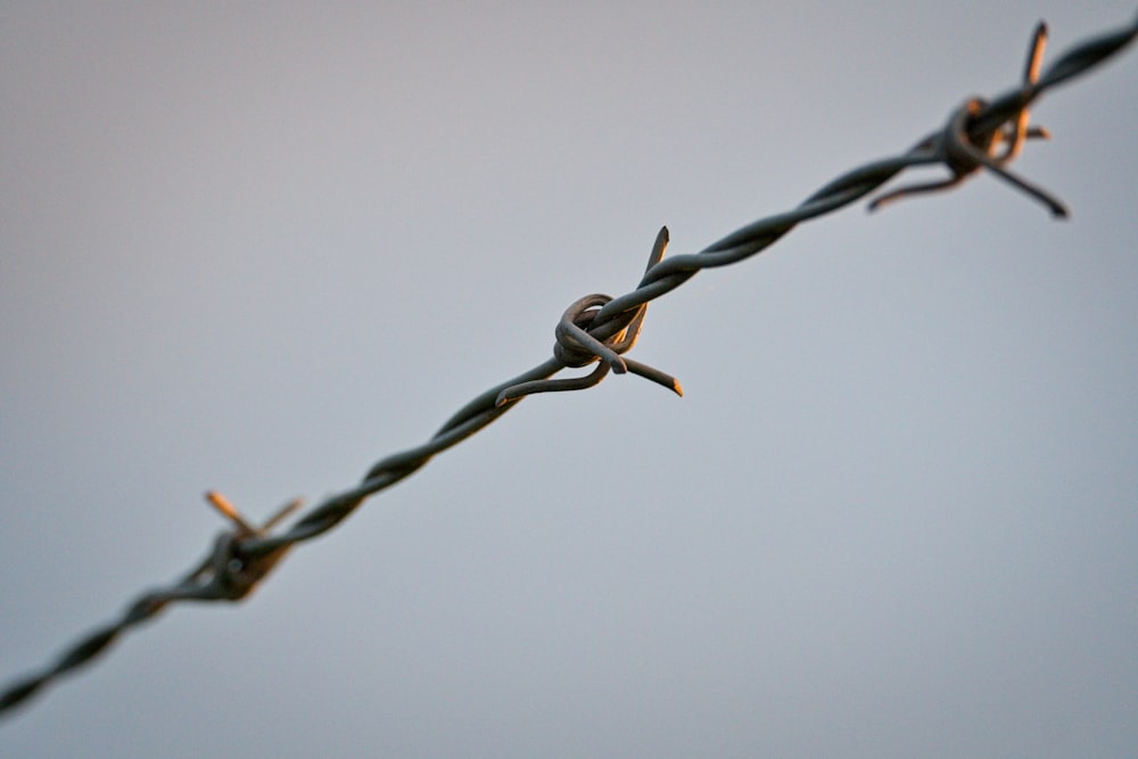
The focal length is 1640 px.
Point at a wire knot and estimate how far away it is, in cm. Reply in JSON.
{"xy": [986, 140], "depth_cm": 24.7}
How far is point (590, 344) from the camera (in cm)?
28.7
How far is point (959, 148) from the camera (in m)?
0.24
